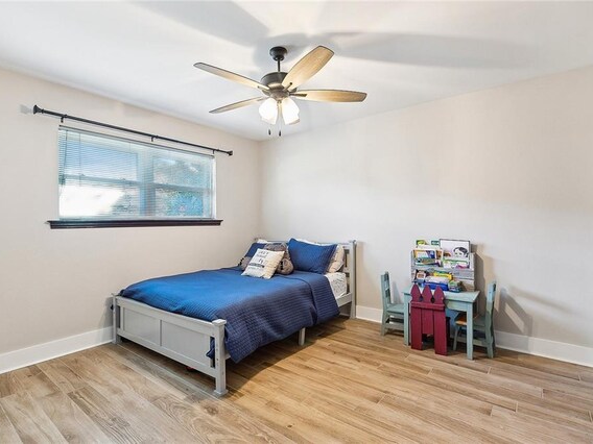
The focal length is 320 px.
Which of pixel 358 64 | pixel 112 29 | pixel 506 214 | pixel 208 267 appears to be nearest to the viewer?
pixel 112 29

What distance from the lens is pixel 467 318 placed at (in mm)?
2740

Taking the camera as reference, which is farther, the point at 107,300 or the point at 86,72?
the point at 107,300

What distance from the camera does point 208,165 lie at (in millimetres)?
4151

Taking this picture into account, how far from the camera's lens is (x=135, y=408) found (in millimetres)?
1996

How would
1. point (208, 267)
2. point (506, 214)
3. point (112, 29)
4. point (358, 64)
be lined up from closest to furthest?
point (112, 29) → point (358, 64) → point (506, 214) → point (208, 267)

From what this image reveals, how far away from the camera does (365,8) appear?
186 centimetres

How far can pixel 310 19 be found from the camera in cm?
193

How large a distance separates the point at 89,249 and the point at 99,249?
91mm

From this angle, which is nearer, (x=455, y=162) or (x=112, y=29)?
(x=112, y=29)

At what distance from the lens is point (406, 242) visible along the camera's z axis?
3.53 m

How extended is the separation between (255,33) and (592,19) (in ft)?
6.79

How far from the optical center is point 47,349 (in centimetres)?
265

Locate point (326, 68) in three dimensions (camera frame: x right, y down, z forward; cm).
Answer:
(23, -123, 255)

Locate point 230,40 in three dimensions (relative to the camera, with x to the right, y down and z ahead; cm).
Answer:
(-45, -123, 213)

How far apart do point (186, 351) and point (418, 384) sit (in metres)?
1.72

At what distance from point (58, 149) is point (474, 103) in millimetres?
3868

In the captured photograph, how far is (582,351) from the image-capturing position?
8.83ft

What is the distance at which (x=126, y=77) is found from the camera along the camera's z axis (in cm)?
266

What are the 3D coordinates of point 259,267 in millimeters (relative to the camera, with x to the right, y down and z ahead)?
(-412, 498, 3486)

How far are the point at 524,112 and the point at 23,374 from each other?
468cm

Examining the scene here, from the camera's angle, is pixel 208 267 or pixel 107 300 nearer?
pixel 107 300

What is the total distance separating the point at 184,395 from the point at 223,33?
96.0 inches
